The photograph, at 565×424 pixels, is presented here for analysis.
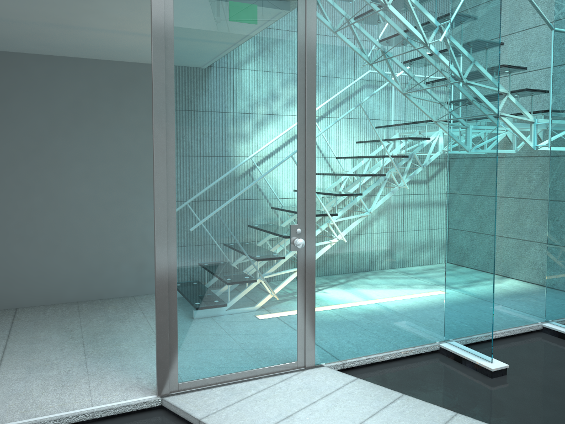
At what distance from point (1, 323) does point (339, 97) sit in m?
2.86

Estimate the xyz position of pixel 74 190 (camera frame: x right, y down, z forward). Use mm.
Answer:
(-1705, -40, 4004)

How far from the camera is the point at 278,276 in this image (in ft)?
8.60

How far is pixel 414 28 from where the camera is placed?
2905 mm

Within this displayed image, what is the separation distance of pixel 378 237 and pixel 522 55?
5.36 feet

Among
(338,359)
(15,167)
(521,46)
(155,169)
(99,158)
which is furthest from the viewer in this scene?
(99,158)

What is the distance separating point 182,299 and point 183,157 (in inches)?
27.5

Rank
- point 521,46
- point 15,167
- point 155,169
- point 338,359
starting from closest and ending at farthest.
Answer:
1. point 155,169
2. point 338,359
3. point 521,46
4. point 15,167

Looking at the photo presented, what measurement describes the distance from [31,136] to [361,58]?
267 centimetres

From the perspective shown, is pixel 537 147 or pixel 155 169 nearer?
pixel 155 169

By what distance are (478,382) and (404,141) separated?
1408 millimetres

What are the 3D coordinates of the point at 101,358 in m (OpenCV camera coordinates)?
(-1.06, 0.95, 2.86)

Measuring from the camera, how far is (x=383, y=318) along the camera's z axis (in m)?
2.92

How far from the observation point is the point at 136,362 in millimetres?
2800

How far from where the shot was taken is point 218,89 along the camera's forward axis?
2.43 meters

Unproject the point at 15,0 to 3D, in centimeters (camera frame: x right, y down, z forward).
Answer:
(-142, -104, 260)

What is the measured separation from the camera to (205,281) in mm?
2455

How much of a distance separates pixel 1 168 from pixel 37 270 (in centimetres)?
85

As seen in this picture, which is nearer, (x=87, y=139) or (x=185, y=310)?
(x=185, y=310)

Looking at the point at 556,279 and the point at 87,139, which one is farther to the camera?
the point at 87,139

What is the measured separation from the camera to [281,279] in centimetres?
263

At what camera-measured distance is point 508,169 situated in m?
3.29

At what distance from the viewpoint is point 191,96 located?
2.38m
